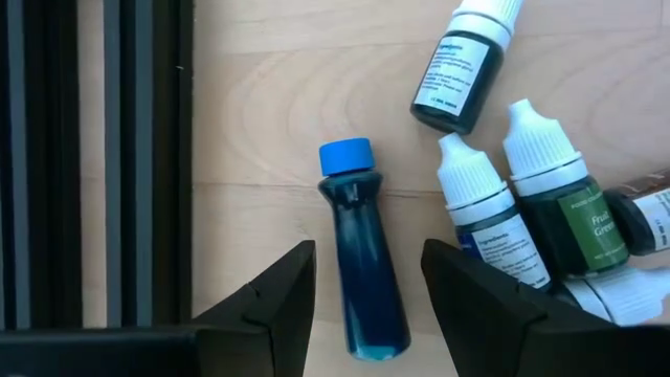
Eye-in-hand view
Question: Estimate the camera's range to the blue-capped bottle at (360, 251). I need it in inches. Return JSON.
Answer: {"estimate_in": 3.9}

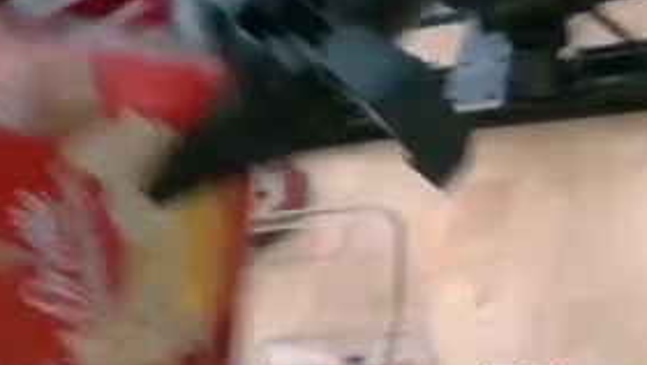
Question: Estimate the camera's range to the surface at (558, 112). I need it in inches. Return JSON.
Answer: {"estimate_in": 23.9}

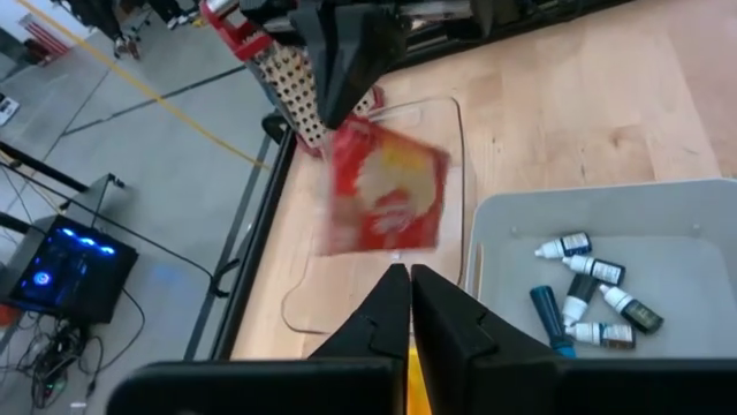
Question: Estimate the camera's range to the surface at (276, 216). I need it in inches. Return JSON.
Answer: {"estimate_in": 23.2}

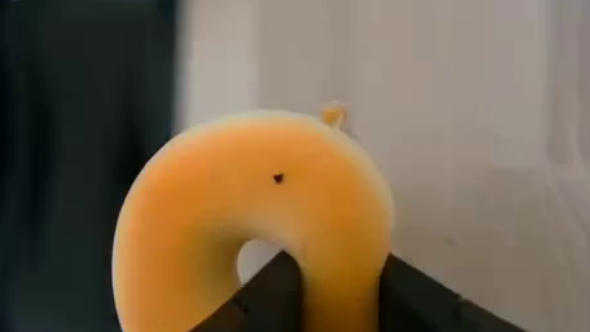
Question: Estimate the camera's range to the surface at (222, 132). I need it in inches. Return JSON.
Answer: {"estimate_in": 3.8}

